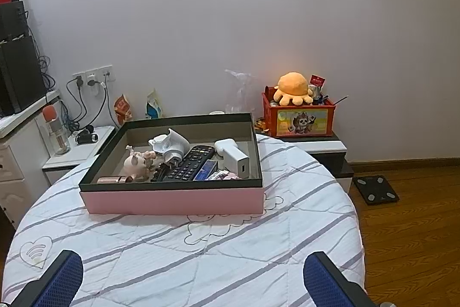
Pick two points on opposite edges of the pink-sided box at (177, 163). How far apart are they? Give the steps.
Physical span ≈ 30.0 cm
Endpoints: (91, 165), (259, 163)
Span in the image = sqrt((259 - 91)^2 + (165 - 163)^2) = 168 px
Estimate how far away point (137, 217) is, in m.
0.40
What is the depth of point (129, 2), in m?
1.08
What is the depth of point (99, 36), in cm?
118.5
